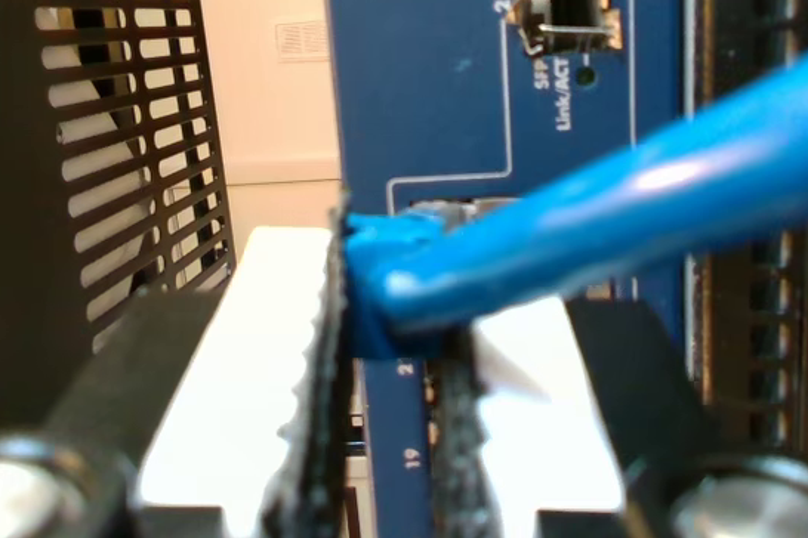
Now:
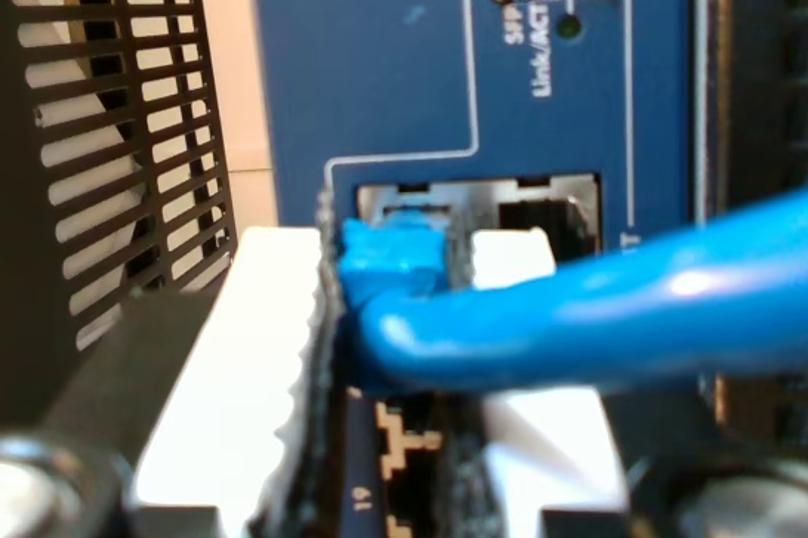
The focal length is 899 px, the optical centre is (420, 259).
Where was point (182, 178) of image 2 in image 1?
[185, 192]
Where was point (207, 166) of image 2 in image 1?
[208, 180]
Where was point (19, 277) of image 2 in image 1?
[42, 285]
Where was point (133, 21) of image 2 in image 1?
[142, 43]
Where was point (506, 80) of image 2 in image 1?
[535, 117]
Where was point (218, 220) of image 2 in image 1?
[217, 233]
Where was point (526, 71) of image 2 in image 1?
[551, 110]
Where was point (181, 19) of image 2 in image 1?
[182, 41]
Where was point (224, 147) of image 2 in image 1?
[222, 162]
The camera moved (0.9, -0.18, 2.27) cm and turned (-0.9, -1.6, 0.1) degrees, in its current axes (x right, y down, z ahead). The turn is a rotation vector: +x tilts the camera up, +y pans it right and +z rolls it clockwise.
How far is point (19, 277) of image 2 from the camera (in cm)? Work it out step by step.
Match in image 1: (42, 285)
Lens distortion: small
Without the rotation = (42, 285) rotated by (0.9, 1.6, -0.1) degrees = (71, 271)
Disparity in x = 71 - 19 = 52 px
Pixels from centre = 71 - 420 = -349 px
Depth = (focal length * move right - pixels from centre * move ahead) / disparity = (899 * 0.9 - (-349) * 2.27) / 52 = (809.1 - (-792.23)) / 52 = 1601.33 / 52 = 30.8 cm
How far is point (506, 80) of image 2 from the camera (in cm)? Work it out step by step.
Match in image 1: (535, 117)
Lens distortion: small
Without the rotation = (535, 117) rotated by (0.9, 1.6, -0.1) degrees = (561, 102)
Disparity in x = 561 - 506 = 55 px
Pixels from centre = 561 - 420 = 141 px
Depth = (focal length * move right - pixels from centre * move ahead) / disparity = (899 * 0.9 - 141 * 2.27) / 55 = (809.1 - 320.07) / 55 = 489.03 / 55 = 8.9 cm
